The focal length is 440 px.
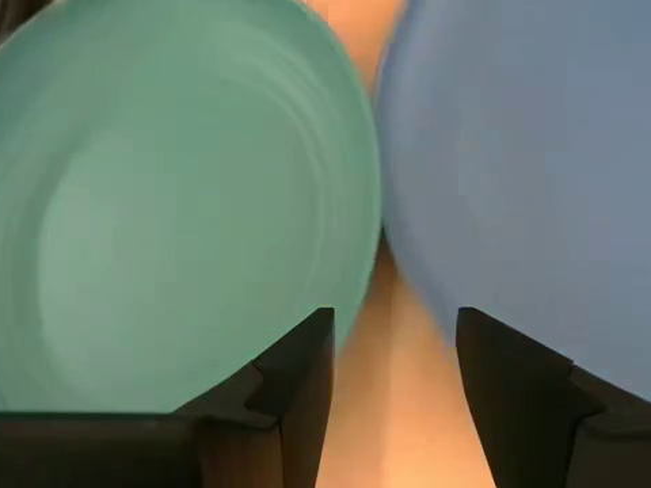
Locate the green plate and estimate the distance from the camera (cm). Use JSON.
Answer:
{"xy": [148, 218], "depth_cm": 23.1}

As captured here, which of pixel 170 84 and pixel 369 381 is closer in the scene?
pixel 369 381

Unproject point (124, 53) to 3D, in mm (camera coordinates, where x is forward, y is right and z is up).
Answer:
(248, -110, 104)

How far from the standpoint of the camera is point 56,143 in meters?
0.26

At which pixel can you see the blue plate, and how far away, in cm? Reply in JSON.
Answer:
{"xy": [594, 191], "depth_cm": 16.5}

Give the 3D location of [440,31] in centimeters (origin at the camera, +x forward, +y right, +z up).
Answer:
(18.1, 4.8, 8.9)

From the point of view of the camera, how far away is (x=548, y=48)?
0.17 metres

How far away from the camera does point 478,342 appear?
0.291 feet

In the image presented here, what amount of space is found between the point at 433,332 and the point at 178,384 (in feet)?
0.39

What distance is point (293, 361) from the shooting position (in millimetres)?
75

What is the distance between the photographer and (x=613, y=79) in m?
0.17

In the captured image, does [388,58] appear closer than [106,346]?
Yes

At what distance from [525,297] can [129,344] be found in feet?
0.60

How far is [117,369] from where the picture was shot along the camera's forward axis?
218mm

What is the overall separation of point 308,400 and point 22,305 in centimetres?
23.1

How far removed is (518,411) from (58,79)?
10.99 inches

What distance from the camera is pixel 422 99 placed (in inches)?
7.34

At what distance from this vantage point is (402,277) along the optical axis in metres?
0.18
